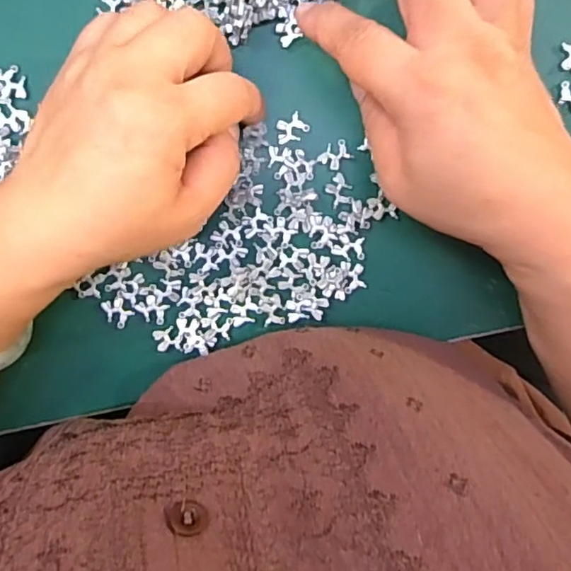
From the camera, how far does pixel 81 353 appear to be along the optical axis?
0.283m

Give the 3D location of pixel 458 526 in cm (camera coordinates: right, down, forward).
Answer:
(5.3, 7.5, 18.8)

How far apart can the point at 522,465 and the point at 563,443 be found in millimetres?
61

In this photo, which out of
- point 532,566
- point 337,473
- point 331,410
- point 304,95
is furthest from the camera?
point 304,95

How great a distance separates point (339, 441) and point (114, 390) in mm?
129

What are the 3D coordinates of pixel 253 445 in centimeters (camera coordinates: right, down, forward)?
(-1.3, 6.0, 21.8)

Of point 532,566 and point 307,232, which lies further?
point 307,232

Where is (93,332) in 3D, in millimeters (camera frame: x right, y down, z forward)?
(-99, 23, 280)

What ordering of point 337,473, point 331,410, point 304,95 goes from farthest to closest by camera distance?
point 304,95
point 331,410
point 337,473

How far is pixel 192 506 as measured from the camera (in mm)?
199

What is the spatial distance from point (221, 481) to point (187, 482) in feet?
0.041

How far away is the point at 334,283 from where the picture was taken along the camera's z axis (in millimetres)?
282

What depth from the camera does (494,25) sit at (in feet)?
0.701

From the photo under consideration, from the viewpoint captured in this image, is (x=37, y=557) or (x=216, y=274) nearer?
(x=37, y=557)

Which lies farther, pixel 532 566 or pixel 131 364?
pixel 131 364

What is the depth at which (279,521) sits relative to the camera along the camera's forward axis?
0.198 meters

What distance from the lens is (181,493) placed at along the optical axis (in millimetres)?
204

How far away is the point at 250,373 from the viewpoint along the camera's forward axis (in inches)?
10.08

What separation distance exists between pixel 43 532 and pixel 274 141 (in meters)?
0.189

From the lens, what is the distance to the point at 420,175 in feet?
0.724

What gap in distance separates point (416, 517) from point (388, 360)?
0.072 metres

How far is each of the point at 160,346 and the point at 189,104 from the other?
12.9 cm

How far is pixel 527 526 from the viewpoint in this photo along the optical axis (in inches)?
7.44
